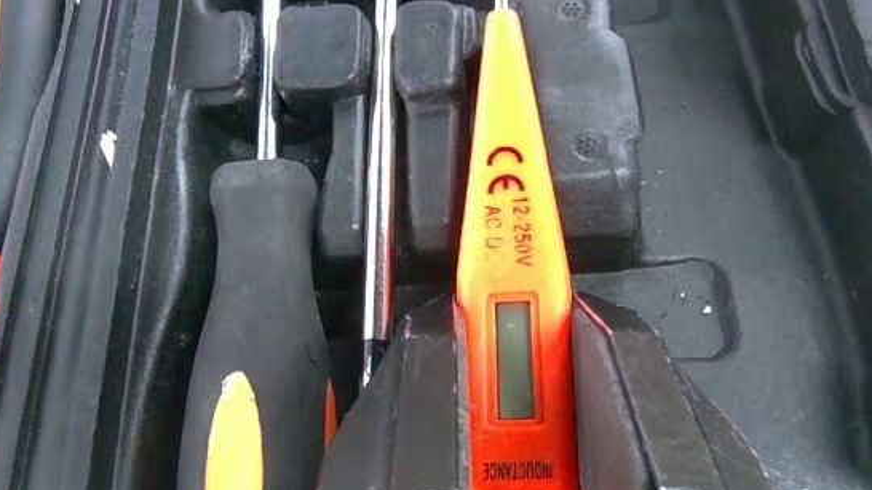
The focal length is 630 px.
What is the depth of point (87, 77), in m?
0.10
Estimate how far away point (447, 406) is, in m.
0.07
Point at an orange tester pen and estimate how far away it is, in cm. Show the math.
Position in the image: (505, 241)
Opposite edges: (455, 290), (570, 284)
Span in the image = √((570 − 455)² + (290 − 284)²) = 115 px
True span ≈ 1.6 cm
Distance = focal length × true span ÷ span in the image = 630 × 1.6 ÷ 115 = 8.8 cm
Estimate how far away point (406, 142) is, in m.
0.11
